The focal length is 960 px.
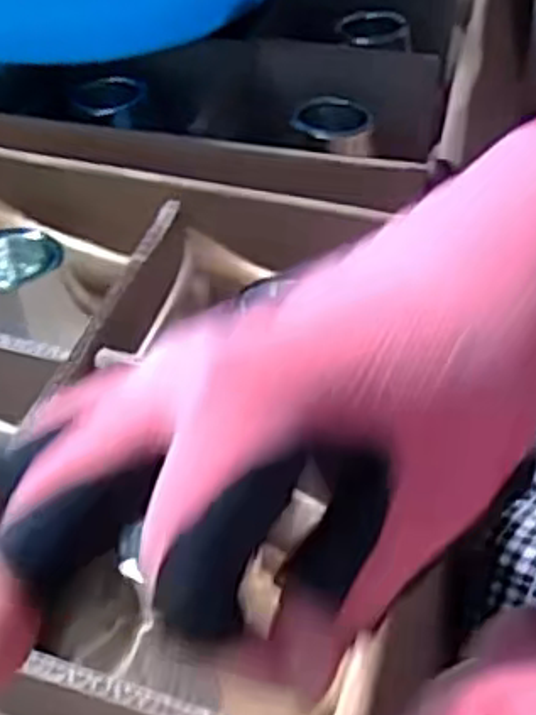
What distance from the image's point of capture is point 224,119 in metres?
0.66

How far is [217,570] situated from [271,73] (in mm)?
543

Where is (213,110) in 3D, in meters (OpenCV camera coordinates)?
(-0.038, -0.165, 0.652)

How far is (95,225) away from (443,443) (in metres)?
0.39

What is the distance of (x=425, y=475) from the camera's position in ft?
0.59

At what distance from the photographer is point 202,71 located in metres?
0.65

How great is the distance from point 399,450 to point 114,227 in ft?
1.24

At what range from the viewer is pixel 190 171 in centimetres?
50.8

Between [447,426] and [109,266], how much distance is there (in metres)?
0.39

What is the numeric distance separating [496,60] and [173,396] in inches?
29.67

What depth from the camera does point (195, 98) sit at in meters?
0.65

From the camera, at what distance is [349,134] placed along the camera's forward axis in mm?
578

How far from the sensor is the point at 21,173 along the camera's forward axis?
0.53 m

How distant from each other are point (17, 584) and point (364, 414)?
2.84 inches

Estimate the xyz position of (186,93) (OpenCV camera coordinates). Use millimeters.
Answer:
(-55, -175, 645)

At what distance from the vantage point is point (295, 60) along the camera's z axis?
0.66 meters

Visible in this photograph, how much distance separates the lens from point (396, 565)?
0.598 feet

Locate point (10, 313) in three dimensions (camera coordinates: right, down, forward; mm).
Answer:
(-129, -22, 470)
